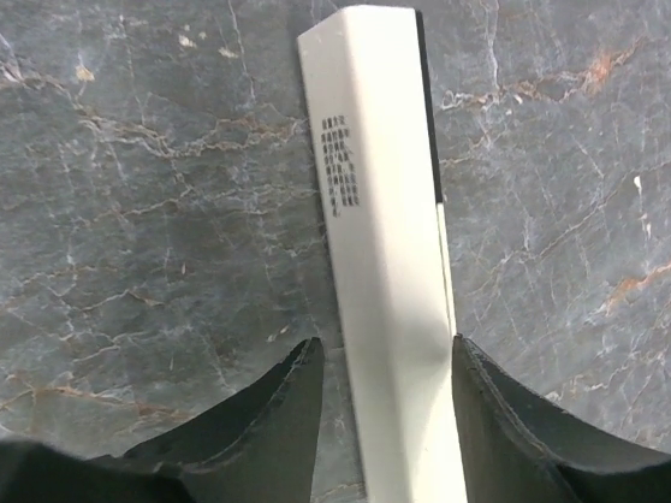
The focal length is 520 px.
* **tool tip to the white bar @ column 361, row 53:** 3 in
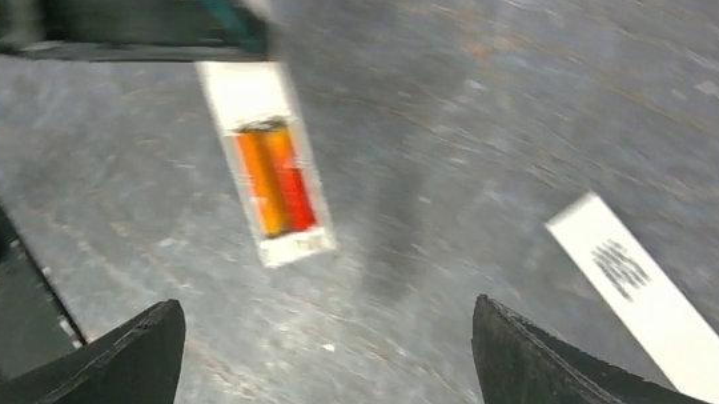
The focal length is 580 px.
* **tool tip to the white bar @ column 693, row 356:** 8 in
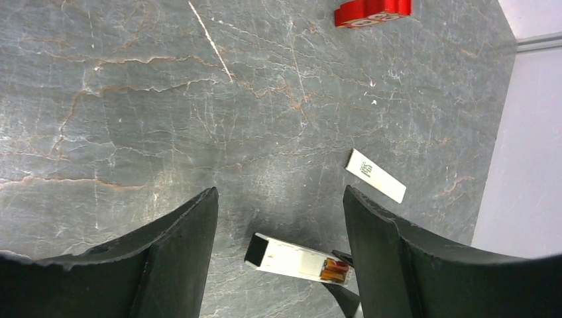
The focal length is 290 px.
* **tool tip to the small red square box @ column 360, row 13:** 9 in
